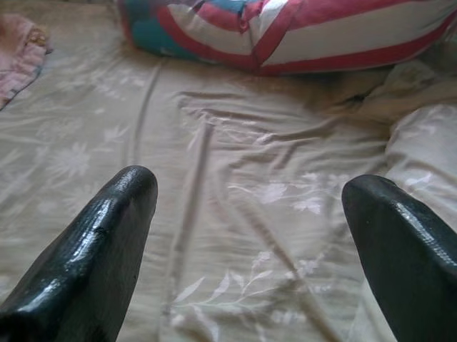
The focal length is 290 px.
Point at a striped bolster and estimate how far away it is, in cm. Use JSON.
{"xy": [314, 32], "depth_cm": 62.8}
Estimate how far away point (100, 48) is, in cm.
88.7
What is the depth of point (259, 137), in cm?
61.5
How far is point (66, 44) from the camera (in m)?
0.89
